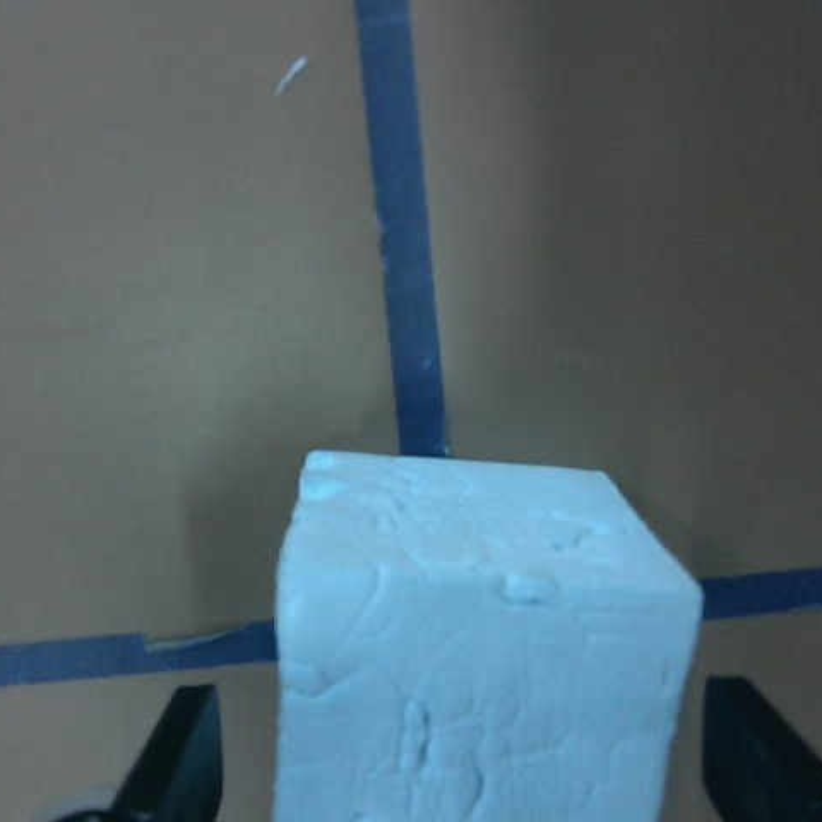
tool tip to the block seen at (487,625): 2in
